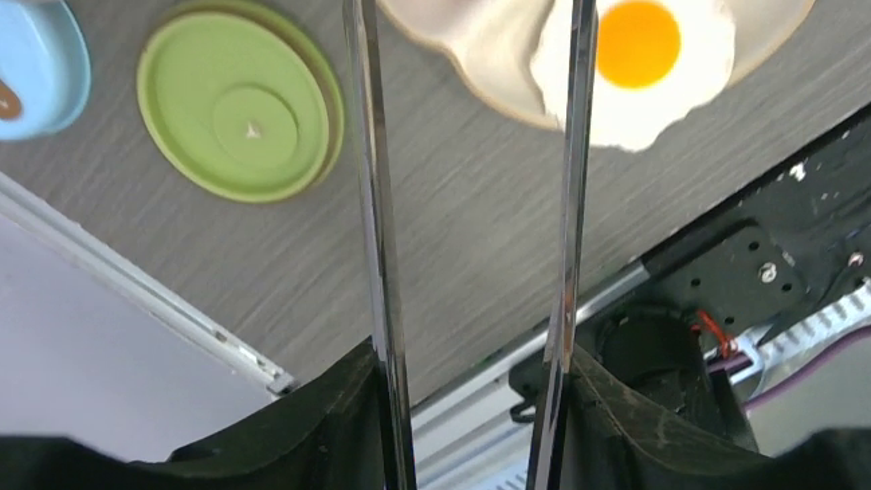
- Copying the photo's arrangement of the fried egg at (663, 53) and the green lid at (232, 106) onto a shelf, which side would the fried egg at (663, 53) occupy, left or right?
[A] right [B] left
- A
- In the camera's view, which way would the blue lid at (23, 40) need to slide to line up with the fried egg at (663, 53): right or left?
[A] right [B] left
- A
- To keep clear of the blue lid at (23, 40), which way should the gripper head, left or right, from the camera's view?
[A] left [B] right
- B
